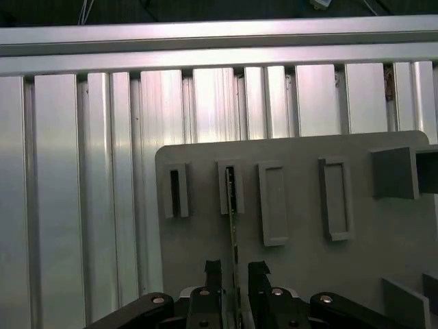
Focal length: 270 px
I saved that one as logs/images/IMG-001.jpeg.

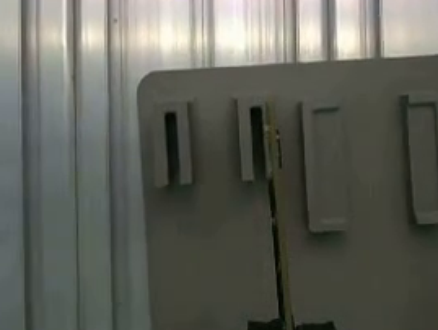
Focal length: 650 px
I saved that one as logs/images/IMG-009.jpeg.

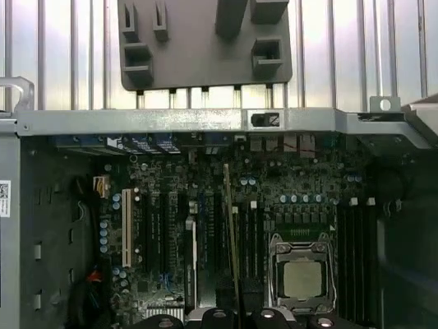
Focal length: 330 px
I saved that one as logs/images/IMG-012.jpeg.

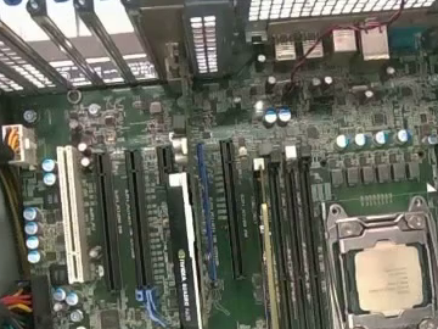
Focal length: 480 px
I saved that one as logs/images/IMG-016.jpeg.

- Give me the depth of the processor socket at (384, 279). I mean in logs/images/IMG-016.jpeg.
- 30.0 centimeters
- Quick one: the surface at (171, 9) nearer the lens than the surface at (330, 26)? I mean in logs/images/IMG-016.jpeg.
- yes
